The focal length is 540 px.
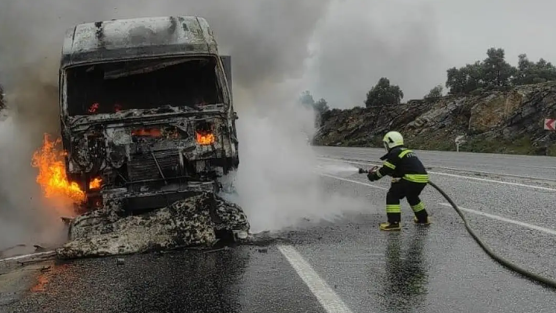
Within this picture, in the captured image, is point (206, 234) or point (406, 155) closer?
point (206, 234)

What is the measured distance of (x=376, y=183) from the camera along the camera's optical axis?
43.0 feet

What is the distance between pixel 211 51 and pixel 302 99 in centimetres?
676

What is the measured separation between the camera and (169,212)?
6108mm

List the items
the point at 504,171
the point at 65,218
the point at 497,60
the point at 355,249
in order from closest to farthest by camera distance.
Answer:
the point at 355,249
the point at 65,218
the point at 504,171
the point at 497,60

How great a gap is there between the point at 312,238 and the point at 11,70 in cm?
616

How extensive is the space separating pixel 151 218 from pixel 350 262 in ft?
7.55

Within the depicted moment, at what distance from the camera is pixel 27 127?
9.16m

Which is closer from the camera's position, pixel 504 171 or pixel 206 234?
pixel 206 234

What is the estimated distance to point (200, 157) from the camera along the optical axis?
22.7 feet

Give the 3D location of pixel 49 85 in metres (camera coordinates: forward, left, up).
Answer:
(9.05, 3.81, 1.18)

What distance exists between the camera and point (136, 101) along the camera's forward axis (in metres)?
7.40

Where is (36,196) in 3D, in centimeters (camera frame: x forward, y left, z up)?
(873, 388, -64)

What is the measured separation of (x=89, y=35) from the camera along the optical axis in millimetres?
7483

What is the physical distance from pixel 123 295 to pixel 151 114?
3.10 metres

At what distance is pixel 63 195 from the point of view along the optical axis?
7.55 metres

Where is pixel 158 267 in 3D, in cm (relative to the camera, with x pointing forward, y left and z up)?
(518, 114, -106)

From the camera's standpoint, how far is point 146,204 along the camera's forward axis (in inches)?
249

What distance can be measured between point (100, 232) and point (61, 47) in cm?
471

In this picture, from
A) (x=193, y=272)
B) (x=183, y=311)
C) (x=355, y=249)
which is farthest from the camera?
(x=355, y=249)

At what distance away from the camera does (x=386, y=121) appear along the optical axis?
44249mm

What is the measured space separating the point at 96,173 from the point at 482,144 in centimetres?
2751

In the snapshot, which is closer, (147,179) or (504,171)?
(147,179)
